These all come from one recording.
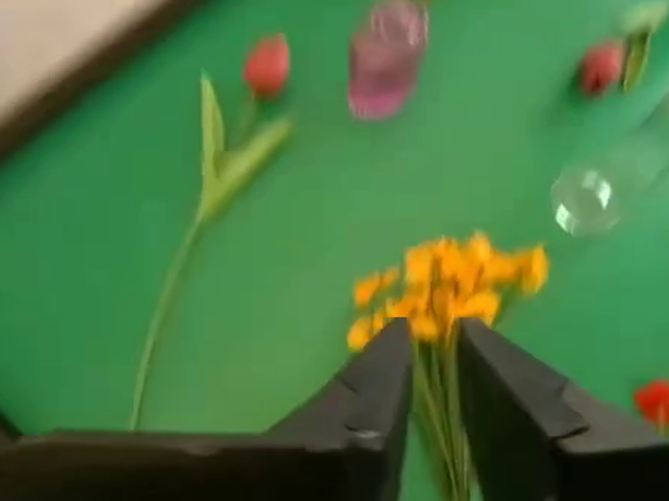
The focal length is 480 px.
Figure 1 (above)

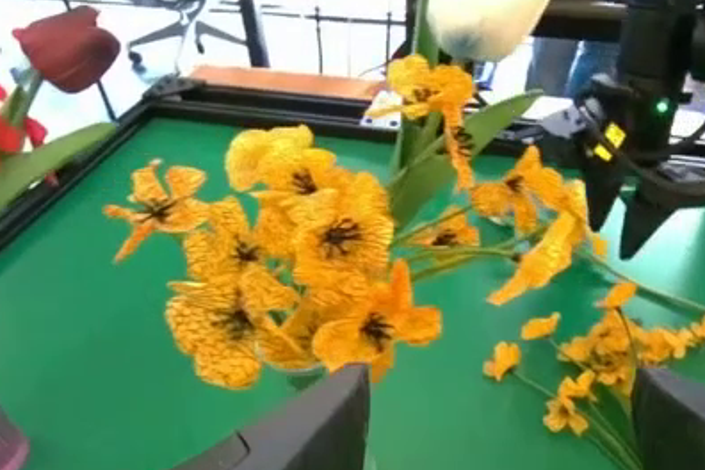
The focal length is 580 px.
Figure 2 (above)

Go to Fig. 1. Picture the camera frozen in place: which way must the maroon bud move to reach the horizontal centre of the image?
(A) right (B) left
B
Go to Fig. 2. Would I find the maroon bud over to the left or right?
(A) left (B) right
A
